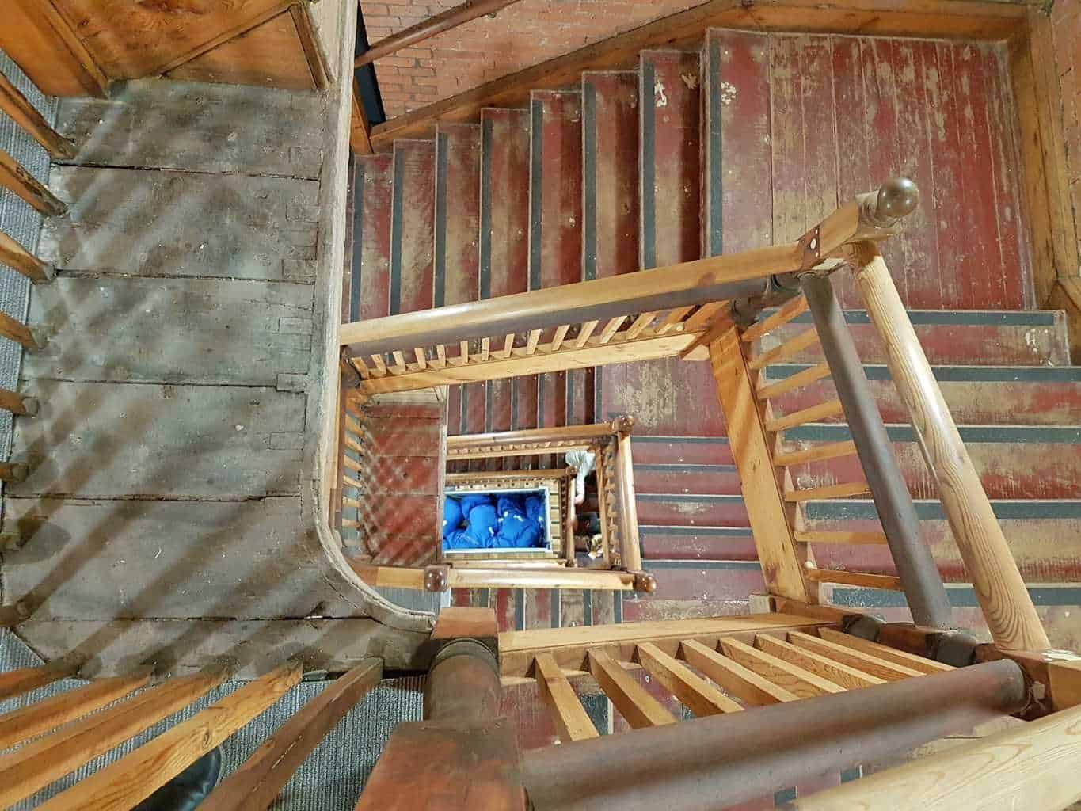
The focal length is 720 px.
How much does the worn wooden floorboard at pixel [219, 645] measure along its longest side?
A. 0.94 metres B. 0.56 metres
A
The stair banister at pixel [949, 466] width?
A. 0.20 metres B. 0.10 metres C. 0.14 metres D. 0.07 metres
B
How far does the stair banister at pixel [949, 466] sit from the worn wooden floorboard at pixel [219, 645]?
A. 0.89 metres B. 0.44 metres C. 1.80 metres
C
